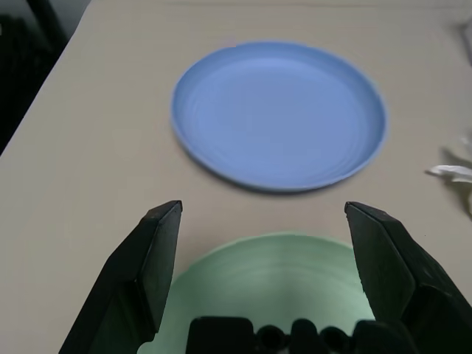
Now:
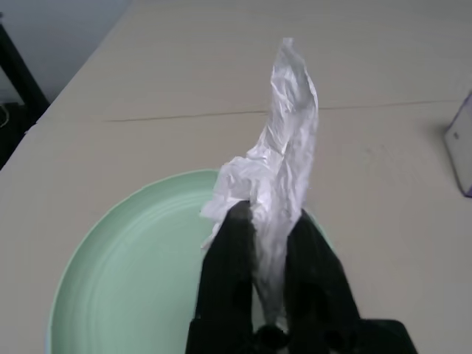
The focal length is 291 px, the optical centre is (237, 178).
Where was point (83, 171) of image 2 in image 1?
[139, 44]
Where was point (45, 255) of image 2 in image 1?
[126, 99]
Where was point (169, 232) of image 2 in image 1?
[234, 81]
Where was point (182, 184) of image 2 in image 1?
[242, 46]
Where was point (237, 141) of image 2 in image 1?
[274, 28]
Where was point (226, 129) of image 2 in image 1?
[263, 19]
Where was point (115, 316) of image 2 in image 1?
[203, 129]
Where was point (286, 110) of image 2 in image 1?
out of view
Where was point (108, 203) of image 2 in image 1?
[170, 66]
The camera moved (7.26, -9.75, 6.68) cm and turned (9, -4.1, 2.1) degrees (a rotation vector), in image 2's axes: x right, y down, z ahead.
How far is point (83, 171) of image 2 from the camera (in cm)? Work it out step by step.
Match in image 1: (139, 44)
Lens distortion: small
Corrected for the turn = (139, 44) rotated by (-9, 4.1, -2.1) degrees = (163, 101)
Disparity in x = 163 − 83 = 80 px
Pixels from centre = 163 − 237 = -74 px
Depth = (focal length × move right − pixels from centre × move ahead) / disparity = (291 × 7.26 − (-74) × 6.68) / 80 = (2112.66 − (-494.32)) / 80 = 2606.98 / 80 = 32.6 cm
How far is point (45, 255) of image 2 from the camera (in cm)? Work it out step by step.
Match in image 1: (126, 99)
Lens distortion: small
Corrected for the turn = (126, 99) rotated by (-9, 4.1, -2.1) degrees = (150, 151)
Disparity in x = 150 − 45 = 105 px
Pixels from centre = 150 − 237 = -87 px
Depth = (focal length × move right − pixels from centre × move ahead) / disparity = (291 × 7.26 − (-87) × 6.68) / 105 = (2112.66 − (-581.16)) / 105 = 2693.82 / 105 = 25.7 cm
